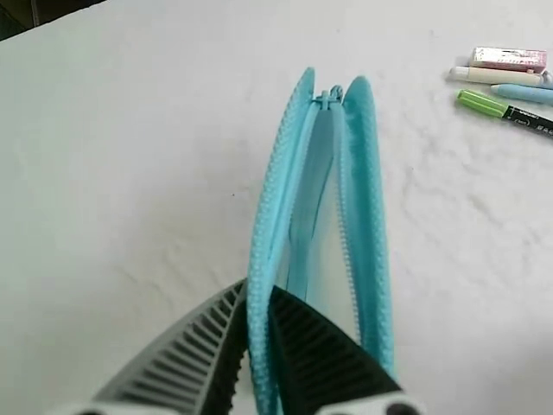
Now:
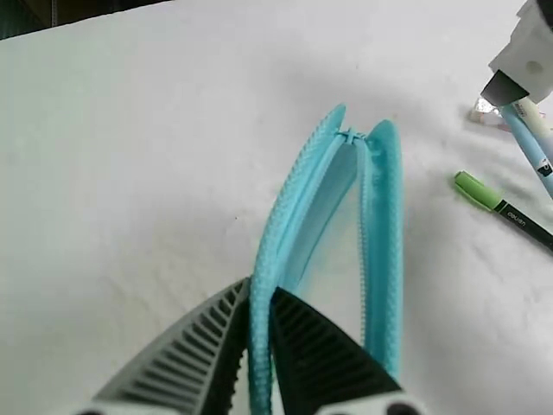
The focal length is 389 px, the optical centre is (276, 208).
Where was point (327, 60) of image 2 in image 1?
[308, 28]
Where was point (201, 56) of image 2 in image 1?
[182, 39]
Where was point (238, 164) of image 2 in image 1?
[230, 143]
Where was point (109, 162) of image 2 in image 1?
[105, 156]
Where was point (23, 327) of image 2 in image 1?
[44, 321]
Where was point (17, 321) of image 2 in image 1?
[37, 316]
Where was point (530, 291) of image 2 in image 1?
[528, 234]
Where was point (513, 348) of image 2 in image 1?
[516, 291]
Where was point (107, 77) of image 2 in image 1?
[92, 71]
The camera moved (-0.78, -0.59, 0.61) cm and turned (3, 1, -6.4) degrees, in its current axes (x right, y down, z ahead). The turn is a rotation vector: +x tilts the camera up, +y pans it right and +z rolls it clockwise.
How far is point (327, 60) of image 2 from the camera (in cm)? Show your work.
Same point in image 1: (308, 28)
Lens distortion: small
Corrected for the turn = (308, 28) rotated by (-3, -1, 6.4) degrees = (319, 57)
Disparity in x = 319 - 327 = -8 px, too small to triangulate
Depth by eye ≈ 40.2 cm
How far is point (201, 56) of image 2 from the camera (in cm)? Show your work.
Same point in image 1: (182, 39)
Lens distortion: small
Corrected for the turn = (182, 39) rotated by (-3, -1, 6.4) degrees = (195, 53)
Disparity in x = 195 - 201 = -6 px, too small to triangulate
Depth by eye ≈ 41.7 cm
